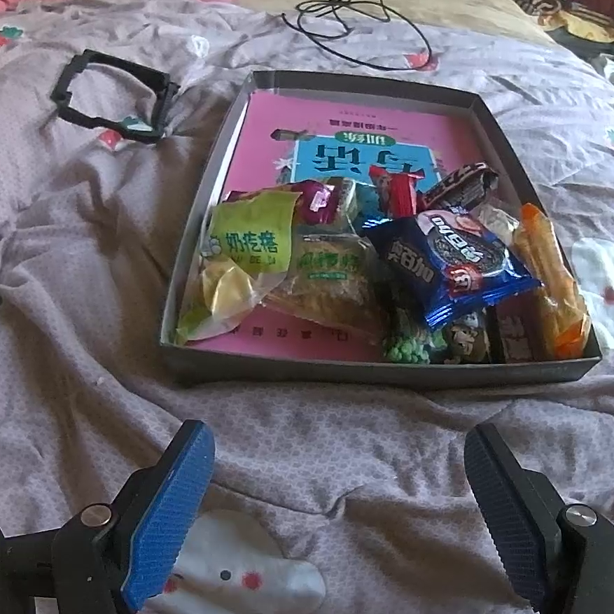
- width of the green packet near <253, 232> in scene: 4 cm
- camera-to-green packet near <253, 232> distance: 21 cm
